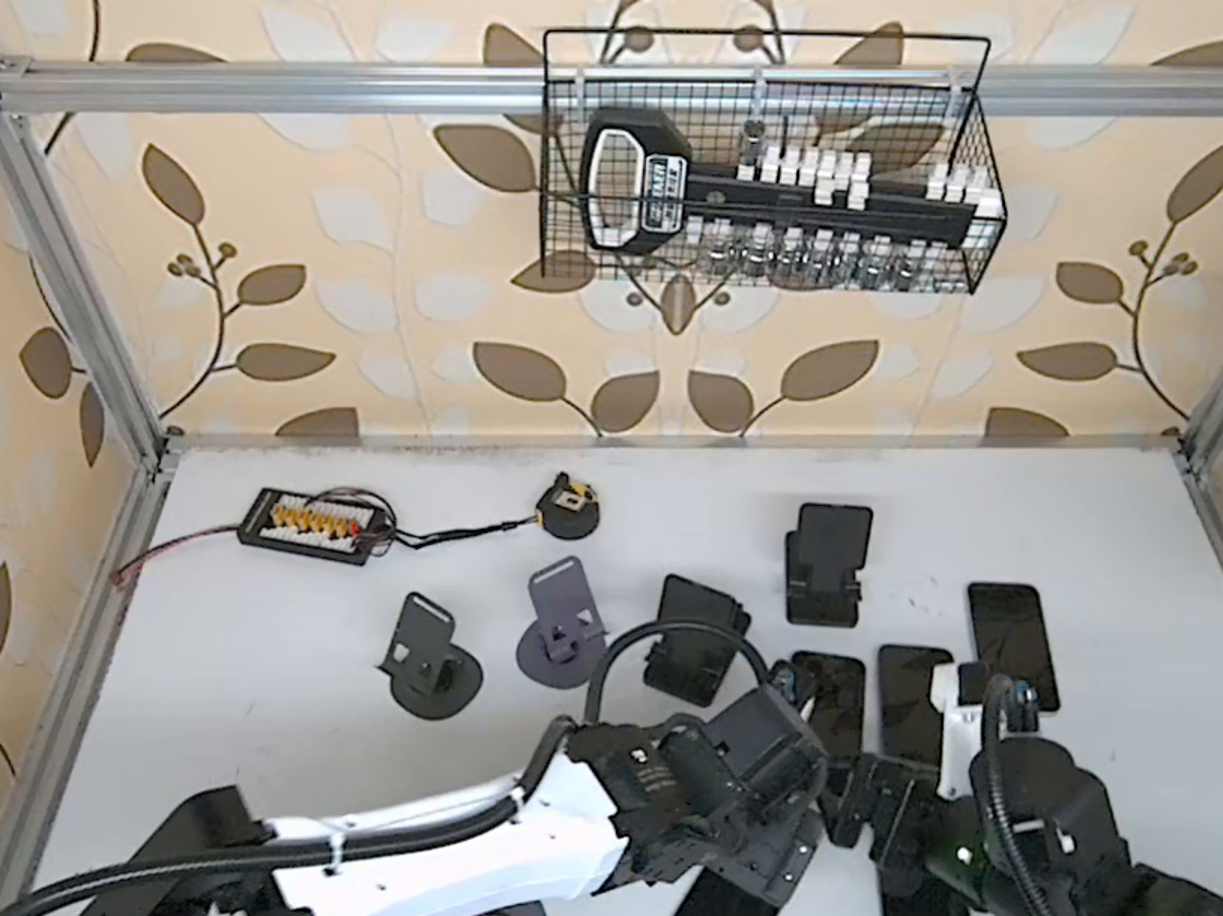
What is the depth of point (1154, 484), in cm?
121.5
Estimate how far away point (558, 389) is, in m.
1.217
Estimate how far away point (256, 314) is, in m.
1.142
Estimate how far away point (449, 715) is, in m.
1.015
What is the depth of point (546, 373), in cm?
119.7
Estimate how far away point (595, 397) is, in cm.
122.7
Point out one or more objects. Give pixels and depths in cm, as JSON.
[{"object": "black yellow round connector", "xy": [562, 494], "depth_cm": 114.4}]
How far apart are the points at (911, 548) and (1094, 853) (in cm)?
57.5
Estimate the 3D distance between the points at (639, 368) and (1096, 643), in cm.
53.6
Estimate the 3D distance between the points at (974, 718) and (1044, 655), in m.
0.100
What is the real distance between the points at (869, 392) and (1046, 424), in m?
0.212
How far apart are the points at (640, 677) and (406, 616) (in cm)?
22.3
